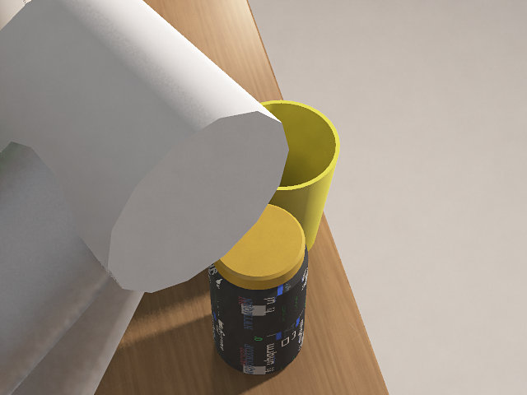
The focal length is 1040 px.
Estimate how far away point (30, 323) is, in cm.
41.6
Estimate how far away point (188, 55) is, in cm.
41.9
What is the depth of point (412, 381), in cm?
151.6
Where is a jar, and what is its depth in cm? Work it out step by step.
Location: (261, 295)
Endpoints: (210, 289), (305, 289)
Size in pixels = 305 - 210 = 95 px
True size: about 6.5 cm
Distance from the camera = focal length * true size / size in pixels = 1040 * 6.5 / 95 = 71.2 cm
